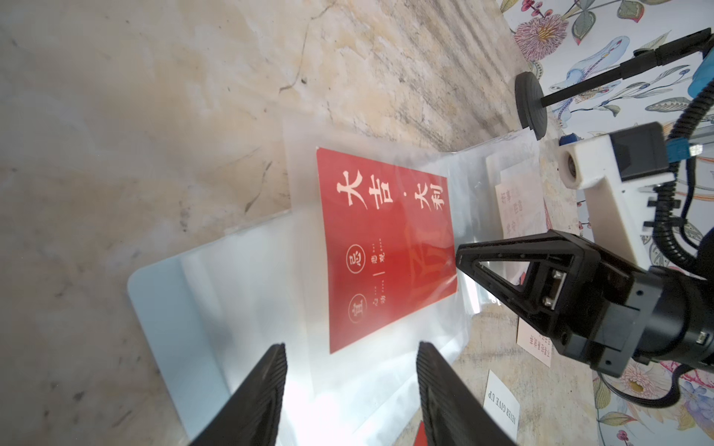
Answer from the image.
For alignment with the red-and-white card at [385, 203], how should the TCP move sideways and vertically in the tool frame?

2.1 cm right, then 2.2 cm up

